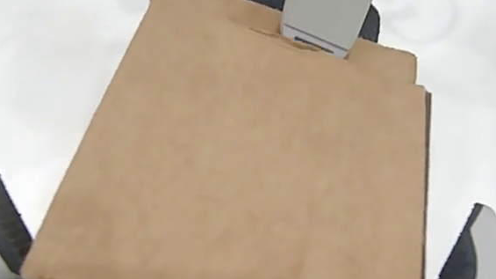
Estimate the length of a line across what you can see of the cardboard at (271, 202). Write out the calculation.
Physical size ≈ 8.1 cm
Opposite edges: (83, 139), (423, 254)
Size in pixels = √((423 − 83)² + (254 − 139)²) = 359 px
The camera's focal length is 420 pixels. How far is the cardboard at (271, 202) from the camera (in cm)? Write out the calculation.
Depth = focal length × physical size ÷ size in pixels = 420 × 8.1 ÷ 359 = 9.5 cm
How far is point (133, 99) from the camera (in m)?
0.098
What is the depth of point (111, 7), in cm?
20.8
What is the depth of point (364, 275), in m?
0.090
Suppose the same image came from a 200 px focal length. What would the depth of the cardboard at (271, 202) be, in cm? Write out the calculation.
Depth = focal length × physical size ÷ size in pixels = 200 × 8.1 ÷ 359 = 4.5 cm
